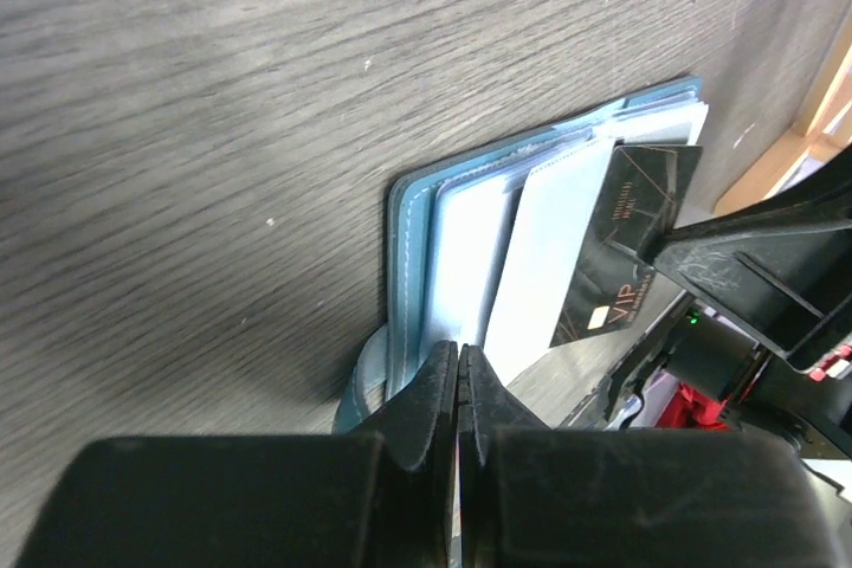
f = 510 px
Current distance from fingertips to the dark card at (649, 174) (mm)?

approximately 98 mm

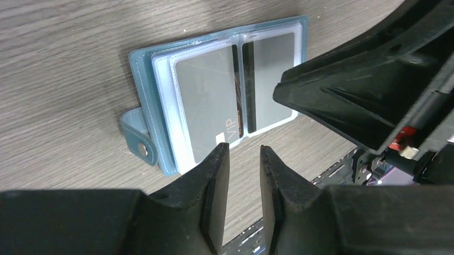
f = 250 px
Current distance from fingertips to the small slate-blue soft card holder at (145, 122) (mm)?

approximately 78 mm

